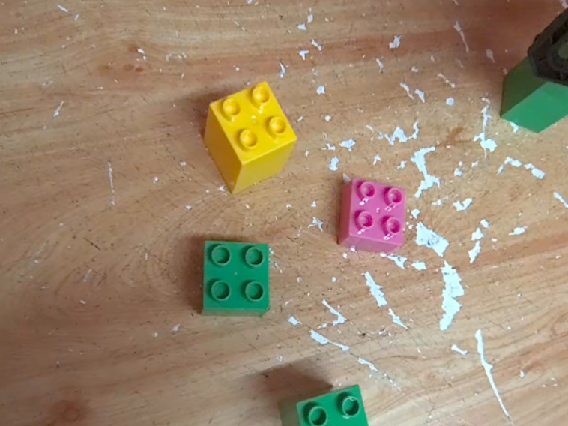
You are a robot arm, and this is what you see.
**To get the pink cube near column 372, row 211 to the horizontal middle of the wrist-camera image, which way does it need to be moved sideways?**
left

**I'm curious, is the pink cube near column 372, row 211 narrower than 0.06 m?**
yes

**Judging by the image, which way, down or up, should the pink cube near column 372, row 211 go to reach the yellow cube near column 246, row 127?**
up

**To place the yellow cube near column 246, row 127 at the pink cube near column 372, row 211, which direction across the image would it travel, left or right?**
right

